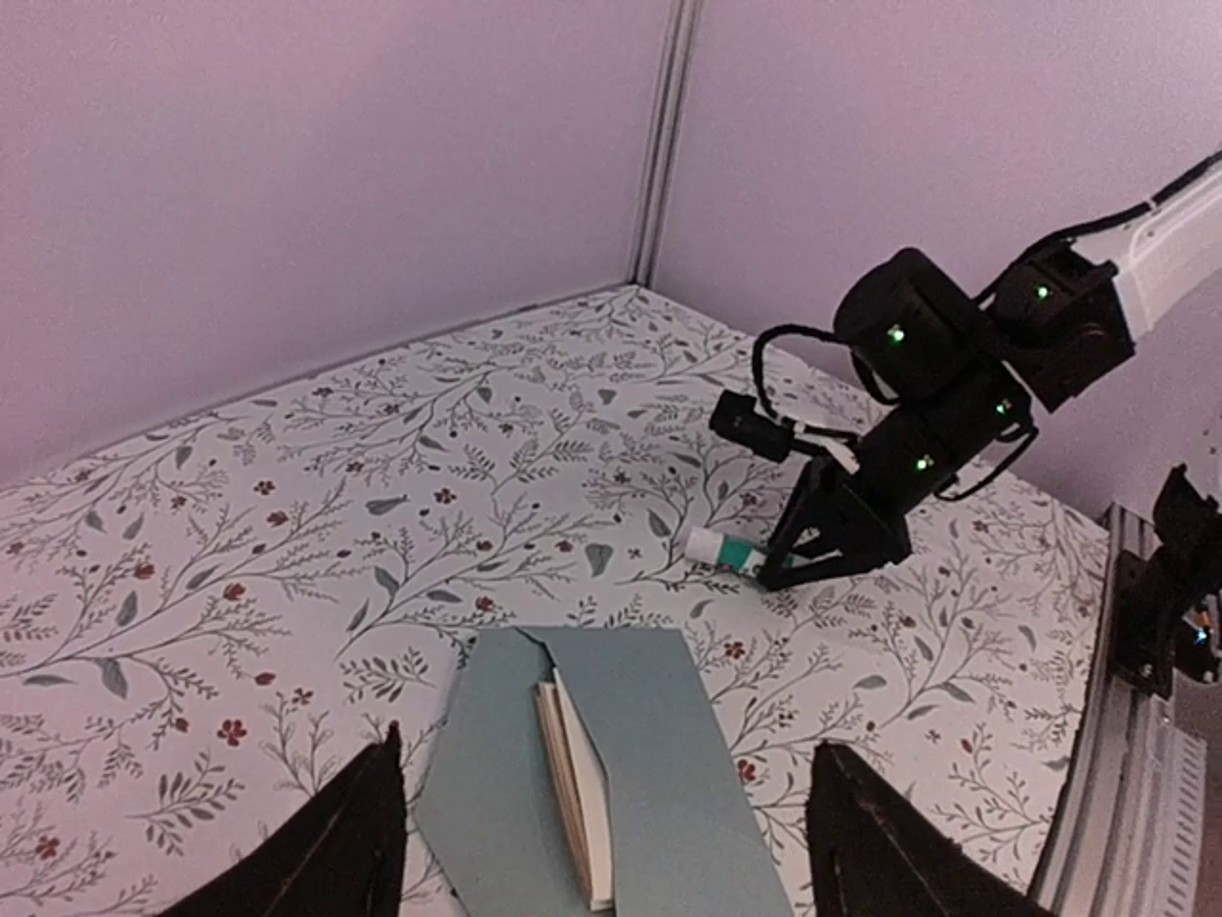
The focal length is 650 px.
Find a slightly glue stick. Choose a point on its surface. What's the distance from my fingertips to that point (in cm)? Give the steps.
Where the fingertips would meet: pixel (607, 779), depth: about 9.4 cm
Slightly glue stick: pixel (715, 549), depth: about 44.1 cm
Forward = object depth - fingertip depth = 44.1 - 9.4 = 34.7 cm
Right of the fingertips: about 7.5 cm
Down from the fingertips: about 1.7 cm
Distance = sqrt(forward^2 + right^2 + down^2) = sqrt(34.7^2 + 7.5^2 + 1.7^2) = 35.5 cm
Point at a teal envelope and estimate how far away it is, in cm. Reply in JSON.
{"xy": [694, 858], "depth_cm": 27.5}
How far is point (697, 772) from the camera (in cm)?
31.7
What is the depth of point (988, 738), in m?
0.345
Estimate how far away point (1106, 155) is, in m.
0.496
